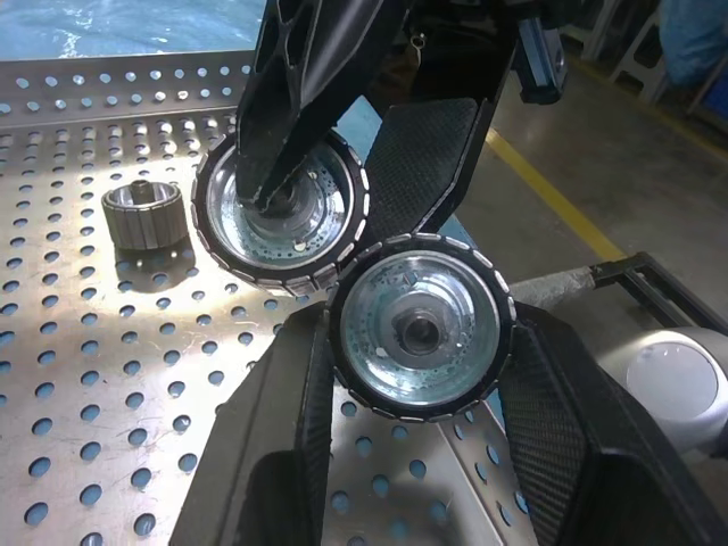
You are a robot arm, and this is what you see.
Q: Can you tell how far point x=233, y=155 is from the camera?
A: ~0.099 m
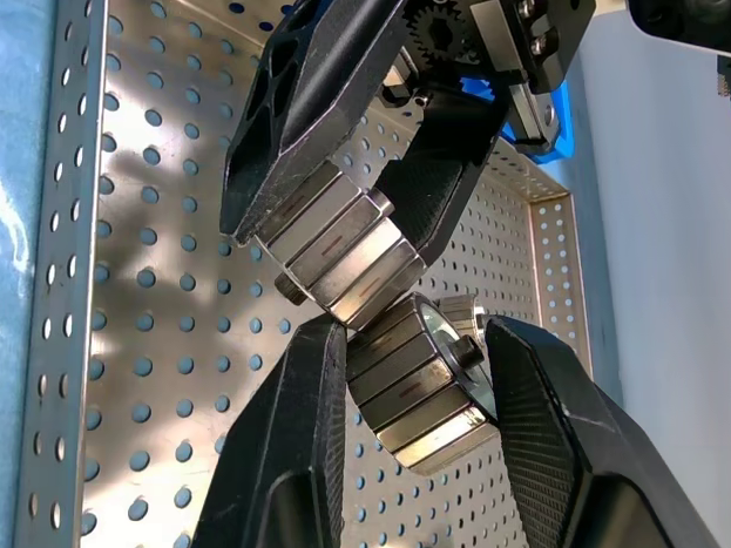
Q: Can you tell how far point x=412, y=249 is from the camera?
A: ~0.101 m
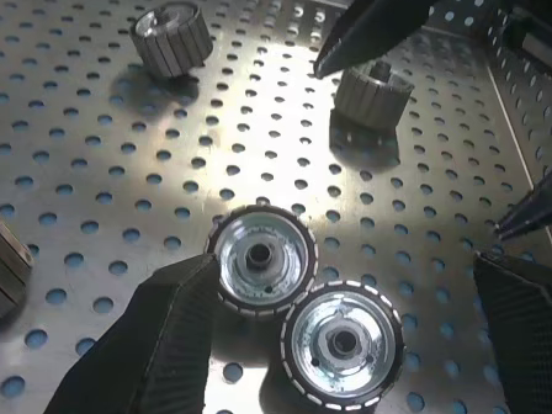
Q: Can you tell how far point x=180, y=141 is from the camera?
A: ~0.215 m
